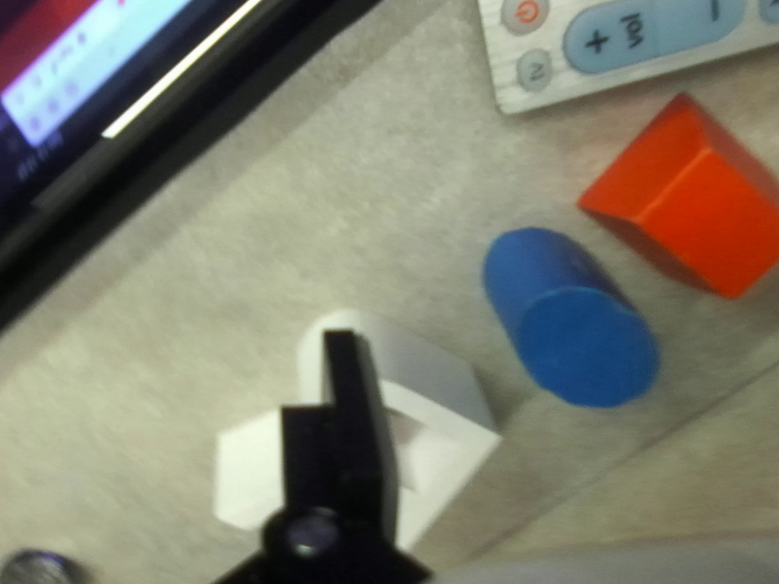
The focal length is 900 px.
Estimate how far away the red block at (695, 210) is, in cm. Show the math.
True size ≈ 4.9 cm
Endpoints: (628, 146), (763, 274)
Size in pixels = √((763 - 628)² + (274 - 146)²) = 186 px
Distance = focal length × true size / size in pixels = 900 × 4.9 / 186 = 23.7 cm
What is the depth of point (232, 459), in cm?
28.5
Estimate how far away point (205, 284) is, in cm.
26.3
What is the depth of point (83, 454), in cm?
29.2
